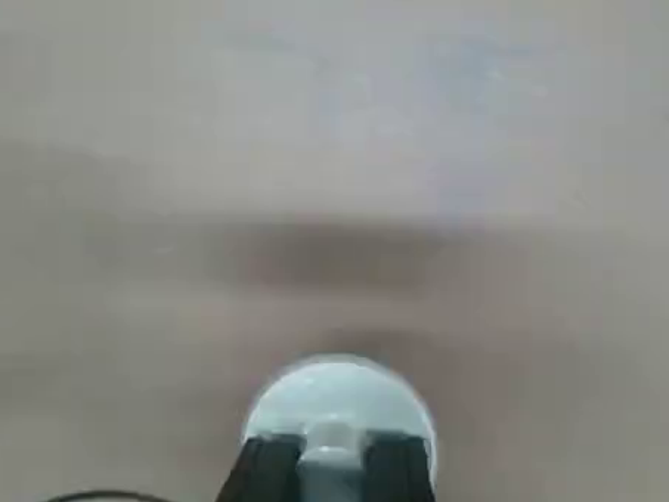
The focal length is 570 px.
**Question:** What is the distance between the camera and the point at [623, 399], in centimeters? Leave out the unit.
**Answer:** 26.1

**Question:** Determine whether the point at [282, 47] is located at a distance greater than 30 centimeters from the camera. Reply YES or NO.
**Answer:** NO

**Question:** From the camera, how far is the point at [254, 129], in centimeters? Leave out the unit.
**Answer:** 25.1

